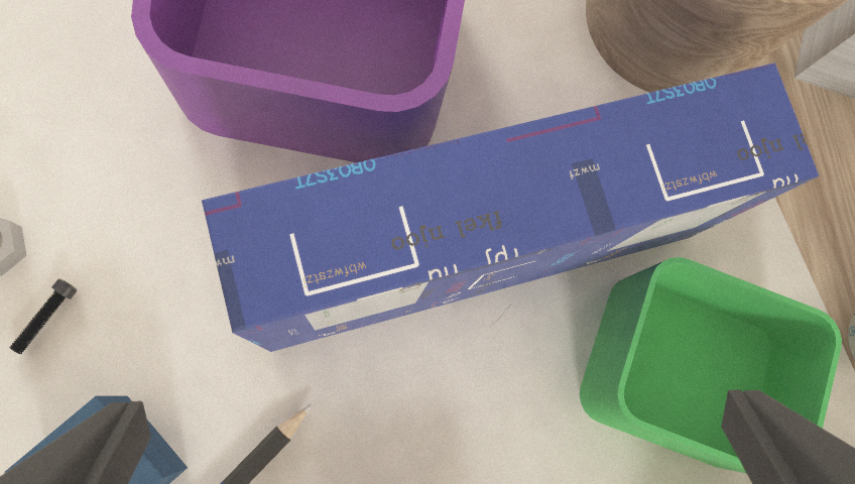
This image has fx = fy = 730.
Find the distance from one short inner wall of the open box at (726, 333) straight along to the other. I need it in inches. 2.5
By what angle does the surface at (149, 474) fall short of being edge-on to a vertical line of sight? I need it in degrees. 90
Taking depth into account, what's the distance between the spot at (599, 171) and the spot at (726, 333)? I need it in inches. 4.7
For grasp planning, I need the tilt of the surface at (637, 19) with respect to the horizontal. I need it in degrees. 86
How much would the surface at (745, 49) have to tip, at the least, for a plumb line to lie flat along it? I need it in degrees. 4
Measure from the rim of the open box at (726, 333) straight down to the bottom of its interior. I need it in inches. 1.6
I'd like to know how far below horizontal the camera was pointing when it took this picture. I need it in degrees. 77
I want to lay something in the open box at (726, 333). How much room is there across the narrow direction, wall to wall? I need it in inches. 2.1
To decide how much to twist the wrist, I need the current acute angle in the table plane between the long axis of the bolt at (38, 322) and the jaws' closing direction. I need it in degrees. 56
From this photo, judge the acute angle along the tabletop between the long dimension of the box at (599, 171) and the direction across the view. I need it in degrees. 16
